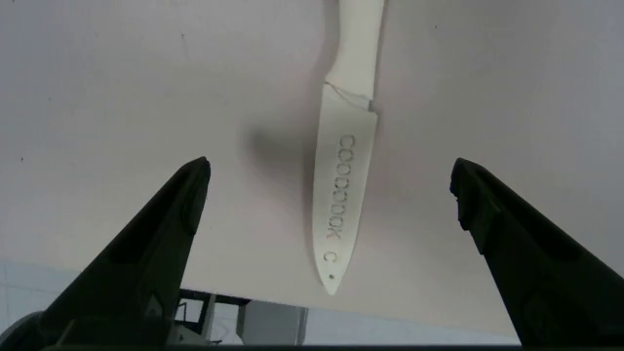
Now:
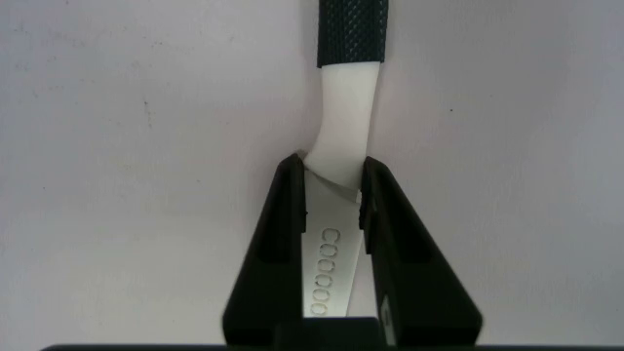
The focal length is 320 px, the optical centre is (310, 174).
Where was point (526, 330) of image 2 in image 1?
hidden
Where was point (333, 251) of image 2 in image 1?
[350, 155]
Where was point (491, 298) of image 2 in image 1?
hidden
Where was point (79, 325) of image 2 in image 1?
hidden
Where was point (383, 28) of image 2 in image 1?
out of view
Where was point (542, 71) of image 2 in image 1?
out of view
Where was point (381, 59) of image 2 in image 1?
out of view
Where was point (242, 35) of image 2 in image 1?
out of view
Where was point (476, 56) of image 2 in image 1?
out of view
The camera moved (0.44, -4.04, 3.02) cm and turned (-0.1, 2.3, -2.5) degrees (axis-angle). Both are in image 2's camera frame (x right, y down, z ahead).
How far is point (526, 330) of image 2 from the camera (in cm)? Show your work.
Same point in image 1: hidden, so can't triangulate
Depth by eye ~ 16.2 cm
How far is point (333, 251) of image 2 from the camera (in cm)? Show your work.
Same point in image 1: (350, 155)
Lens distortion: small
Without the rotation = (350, 155) rotated by (0.1, -2.3, 2.5) degrees = (338, 156)
Shift in y = 156 - 251 = -95 px
Pixels from centre = 156 - 174 = -18 px
Depth = (focal length * move down - pixels from centre * move ahead) / shift = (320 * (-4.04) - (-18) * 3.02) / (-95) = (-1292.8 - (-54.36)) / (-95) = -1238.44 / (-95) = 13.0 cm
